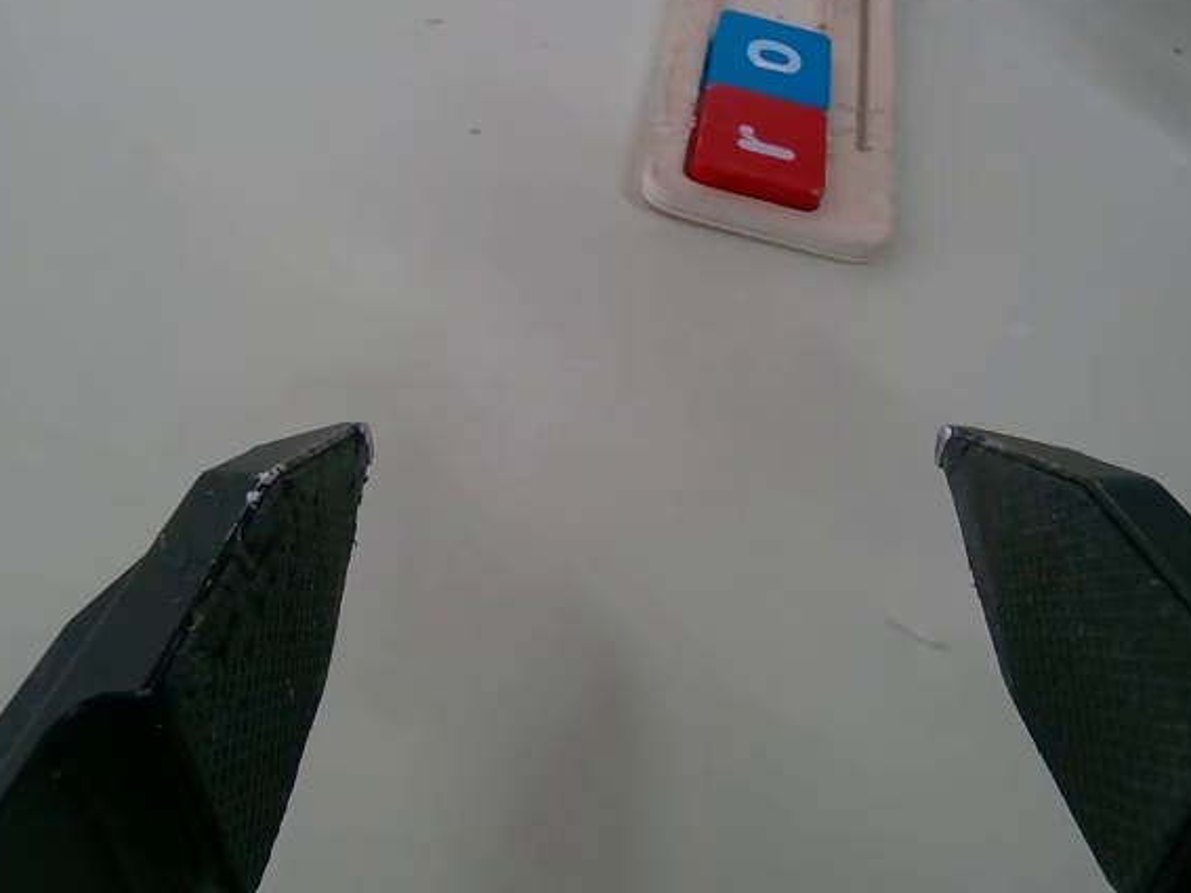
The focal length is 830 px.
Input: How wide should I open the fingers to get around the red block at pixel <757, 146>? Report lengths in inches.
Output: 1.2 in
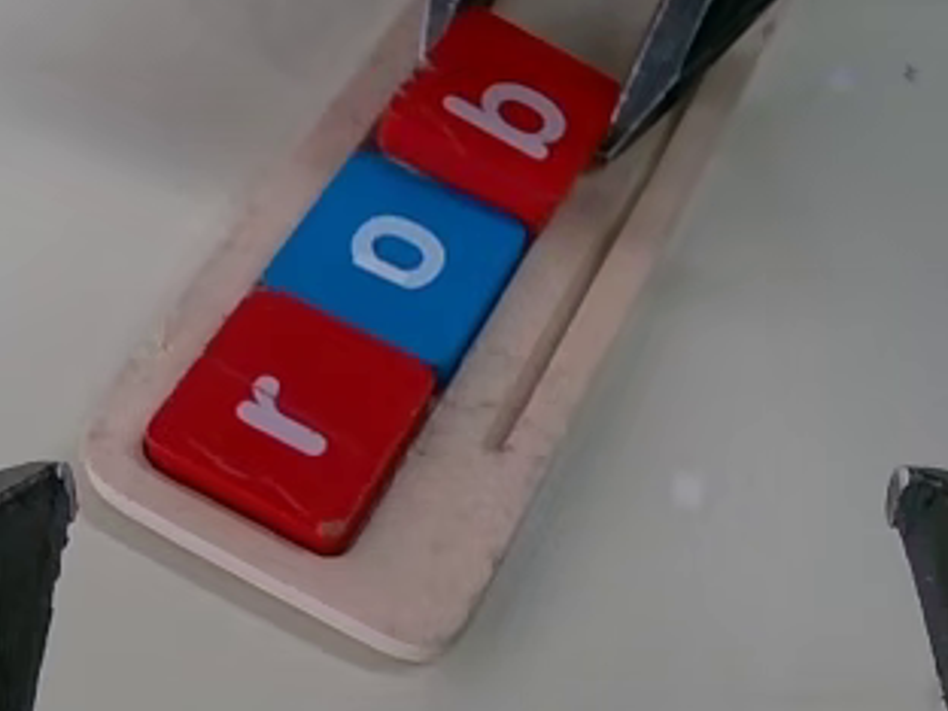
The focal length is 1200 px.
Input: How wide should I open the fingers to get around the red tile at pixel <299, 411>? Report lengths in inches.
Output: 1.2 in
